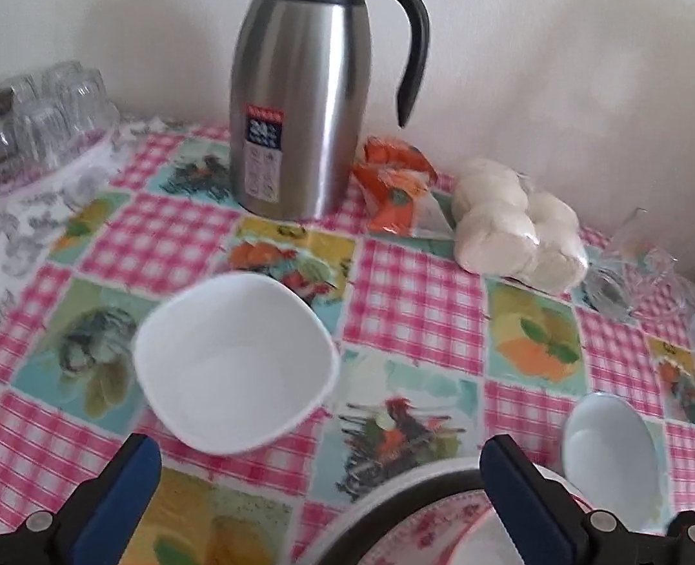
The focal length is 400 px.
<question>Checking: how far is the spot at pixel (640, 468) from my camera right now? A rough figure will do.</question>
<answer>Roughly 0.23 m.</answer>
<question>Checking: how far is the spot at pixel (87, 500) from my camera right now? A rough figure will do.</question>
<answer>Roughly 0.06 m.</answer>
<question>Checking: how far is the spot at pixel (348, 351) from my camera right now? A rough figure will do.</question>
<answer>Roughly 0.30 m.</answer>
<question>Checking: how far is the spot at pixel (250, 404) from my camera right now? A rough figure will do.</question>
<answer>Roughly 0.26 m.</answer>
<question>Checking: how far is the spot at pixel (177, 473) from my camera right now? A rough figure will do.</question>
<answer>Roughly 0.22 m.</answer>
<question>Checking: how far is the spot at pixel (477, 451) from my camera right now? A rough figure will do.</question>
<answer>Roughly 0.26 m.</answer>
